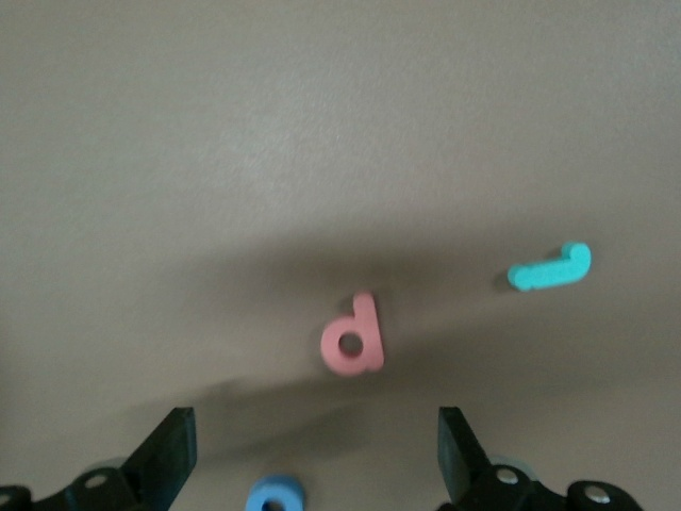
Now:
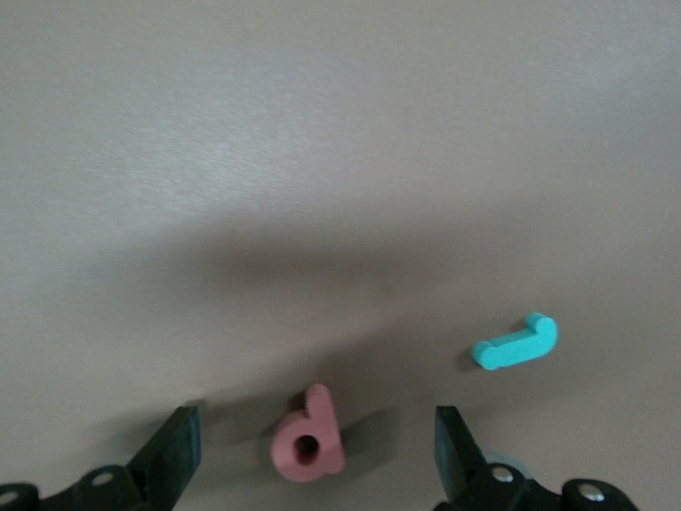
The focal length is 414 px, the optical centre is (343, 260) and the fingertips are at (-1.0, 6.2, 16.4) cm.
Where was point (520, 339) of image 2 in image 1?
[554, 262]
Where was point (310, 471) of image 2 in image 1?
[354, 364]
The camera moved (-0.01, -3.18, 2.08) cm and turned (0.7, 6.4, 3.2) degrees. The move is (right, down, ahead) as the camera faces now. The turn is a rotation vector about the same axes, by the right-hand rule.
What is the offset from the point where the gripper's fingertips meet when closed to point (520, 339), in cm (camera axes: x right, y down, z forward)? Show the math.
Same point in image 1: (554, 262)
Lens distortion: small
With the camera's turn undone = (554, 262) rotated by (-0.7, -6.4, -3.2) degrees = (499, 257)
Parallax in y = 257 - 339 = -82 px
Pixels from centre = 257 - 260 = -3 px
Depth = (focal length × move down - pixels from centre × move ahead) / parallax = (414 × (-3.18) - (-3) × 2.08) / (-82) = (-1316.52 - (-6.24)) / (-82) = -1310.28 / (-82) = 16.0 cm
Right of the camera = (x - centre x) × depth / focal length = (520 - 343) × 16.0 / 414 = 6.8 cm
Down from the camera = (y - centre y) × depth / focal length = (339 - 260) × 16.0 / 414 = 3.1 cm
Offset = (right, down, depth) - fingertips = (6.8, 3.1, 16.0) - (-1.0, 6.2, 16.4) = (7.8, -3.1, -0.4) cm
Between the fingers? no
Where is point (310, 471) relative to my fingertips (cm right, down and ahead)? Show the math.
Same point in image 1: (354, 364)
Lens distortion: small
With the camera's turn undone = (354, 364) rotated by (-0.7, -6.4, -3.2) degrees = (314, 370)
Parallax in y = 370 - 471 = -101 px
Pixels from centre = 370 - 260 = 110 px
Depth = (focal length × move down - pixels from centre × move ahead) / parallax = (414 × (-3.18) - 110 × 2.08) / (-101) = (-1316.52 - 228.8) / (-101) = -1545.32 / (-101) = 15.3 cm
Right of the camera = (x - centre x) × depth / focal length = (310 - 343) × 15.3 / 414 = -1.2 cm
Down from the camera = (y - centre y) × depth / focal length = (471 - 260) × 15.3 / 414 = 7.8 cm
Offset = (right, down, depth) - fingertips = (-1.2, 7.8, 15.3) - (-1.0, 6.2, 16.4) = (-0.2, 1.6, -1.1) cm
Between the fingers? maybe
